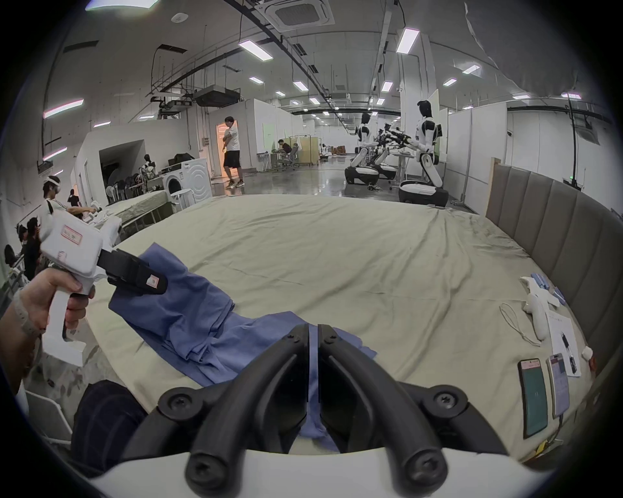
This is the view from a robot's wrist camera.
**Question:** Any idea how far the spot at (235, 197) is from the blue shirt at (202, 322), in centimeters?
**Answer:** My estimate is 106.4 cm.

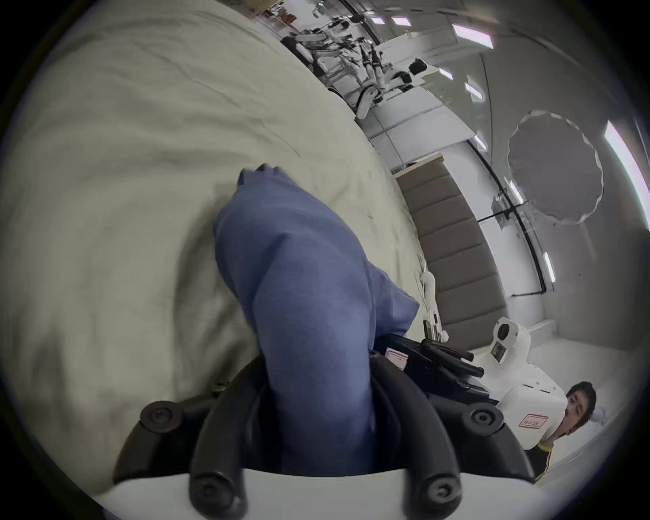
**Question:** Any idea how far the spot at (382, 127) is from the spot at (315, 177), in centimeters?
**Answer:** My estimate is 372.0 cm.

